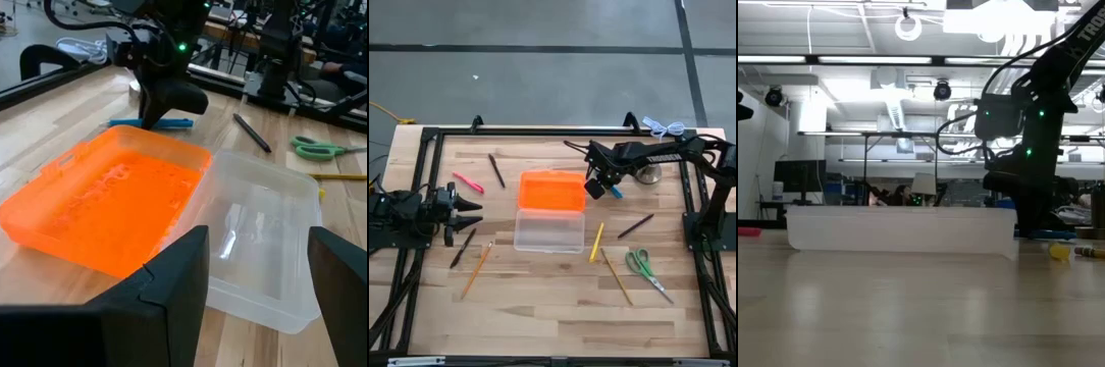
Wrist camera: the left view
forward gap from the gripper tips along the tool axis to the box at [261, 229]: 23.2 cm.
